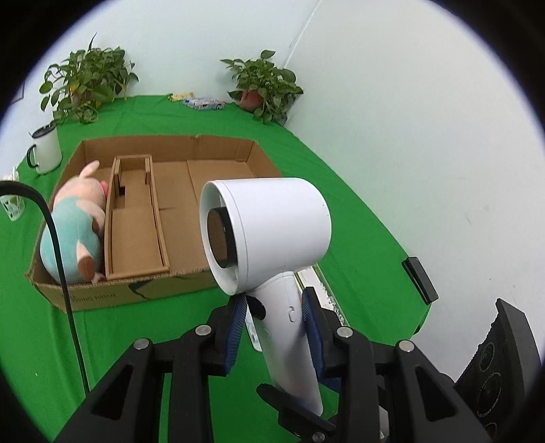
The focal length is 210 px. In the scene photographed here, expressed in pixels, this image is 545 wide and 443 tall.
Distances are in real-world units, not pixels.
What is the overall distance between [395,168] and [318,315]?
2.382ft

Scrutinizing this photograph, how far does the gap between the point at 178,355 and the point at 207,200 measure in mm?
85

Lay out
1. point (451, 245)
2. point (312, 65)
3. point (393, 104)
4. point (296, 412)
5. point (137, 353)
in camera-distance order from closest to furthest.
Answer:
point (137, 353) → point (296, 412) → point (451, 245) → point (393, 104) → point (312, 65)

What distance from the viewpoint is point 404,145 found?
1.887 ft

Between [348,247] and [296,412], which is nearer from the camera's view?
[296,412]

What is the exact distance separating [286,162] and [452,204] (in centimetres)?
58.8

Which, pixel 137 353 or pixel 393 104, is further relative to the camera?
pixel 393 104

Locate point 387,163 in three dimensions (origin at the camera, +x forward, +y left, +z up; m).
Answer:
(0.647, -0.408, 0.264)

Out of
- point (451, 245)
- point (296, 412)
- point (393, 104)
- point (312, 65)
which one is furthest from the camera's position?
point (312, 65)

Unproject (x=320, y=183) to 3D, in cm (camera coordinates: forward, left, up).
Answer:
(69.3, -15.8, 18.0)

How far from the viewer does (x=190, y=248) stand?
318 millimetres

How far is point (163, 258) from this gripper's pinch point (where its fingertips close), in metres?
0.165

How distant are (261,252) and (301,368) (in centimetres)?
7.0

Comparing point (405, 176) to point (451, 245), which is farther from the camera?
point (405, 176)

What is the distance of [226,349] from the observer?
2.81 inches

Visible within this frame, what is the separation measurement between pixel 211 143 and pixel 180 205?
20.6 cm

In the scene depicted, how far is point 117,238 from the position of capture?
0.222 meters

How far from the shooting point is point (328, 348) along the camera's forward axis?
7.1cm

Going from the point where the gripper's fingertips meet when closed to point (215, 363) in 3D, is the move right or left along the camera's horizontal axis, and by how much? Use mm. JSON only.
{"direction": "left", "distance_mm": 22}

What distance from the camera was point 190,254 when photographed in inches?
12.26

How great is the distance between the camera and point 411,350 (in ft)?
0.199

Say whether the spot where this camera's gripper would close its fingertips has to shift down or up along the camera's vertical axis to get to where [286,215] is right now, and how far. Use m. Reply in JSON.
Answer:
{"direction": "up", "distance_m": 0.044}

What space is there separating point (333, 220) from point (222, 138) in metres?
0.365

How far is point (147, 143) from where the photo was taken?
1.252ft

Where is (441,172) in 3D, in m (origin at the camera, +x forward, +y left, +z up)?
(0.483, -0.532, 0.203)

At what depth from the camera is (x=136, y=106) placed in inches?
26.16

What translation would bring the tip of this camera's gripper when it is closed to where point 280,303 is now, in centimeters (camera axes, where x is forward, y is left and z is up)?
(-2.9, -0.3, 0.1)
